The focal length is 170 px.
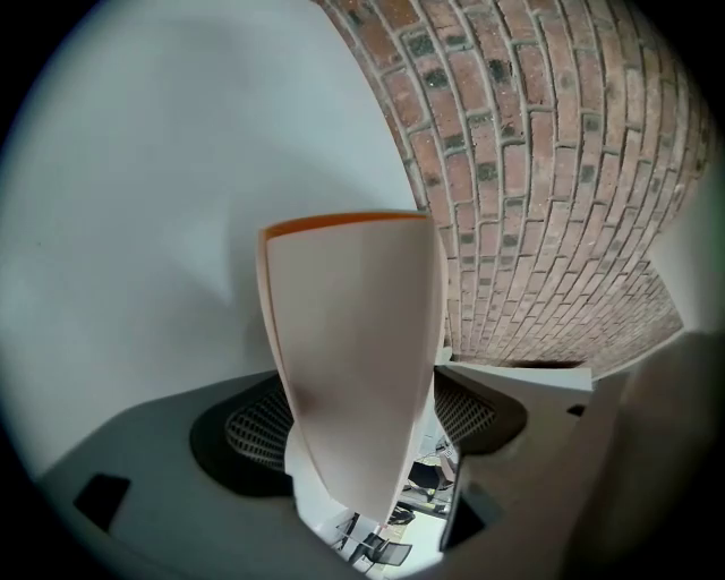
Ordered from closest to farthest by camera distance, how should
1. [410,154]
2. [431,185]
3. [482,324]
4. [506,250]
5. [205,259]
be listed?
[205,259]
[410,154]
[431,185]
[506,250]
[482,324]

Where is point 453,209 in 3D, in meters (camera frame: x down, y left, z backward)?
(-0.191, -0.217, -0.367)

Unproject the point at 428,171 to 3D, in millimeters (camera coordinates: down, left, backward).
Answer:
(-252, -139, -317)

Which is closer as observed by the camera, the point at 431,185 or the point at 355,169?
the point at 355,169

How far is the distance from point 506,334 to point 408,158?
967 mm

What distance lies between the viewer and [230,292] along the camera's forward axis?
0.11 m

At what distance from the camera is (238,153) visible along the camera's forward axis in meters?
0.10

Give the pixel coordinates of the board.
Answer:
(352, 341)

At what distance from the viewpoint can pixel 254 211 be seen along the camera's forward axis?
0.12 m

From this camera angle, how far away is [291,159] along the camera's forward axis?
134mm

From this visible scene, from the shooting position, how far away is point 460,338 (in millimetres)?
958

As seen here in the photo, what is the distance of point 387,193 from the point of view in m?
0.27

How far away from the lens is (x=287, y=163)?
0.13m

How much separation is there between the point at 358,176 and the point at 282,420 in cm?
25.9

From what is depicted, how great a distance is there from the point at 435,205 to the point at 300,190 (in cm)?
34.8

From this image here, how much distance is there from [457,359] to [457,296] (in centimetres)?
104.3

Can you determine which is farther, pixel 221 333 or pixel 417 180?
pixel 417 180

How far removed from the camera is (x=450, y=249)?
47.1 centimetres
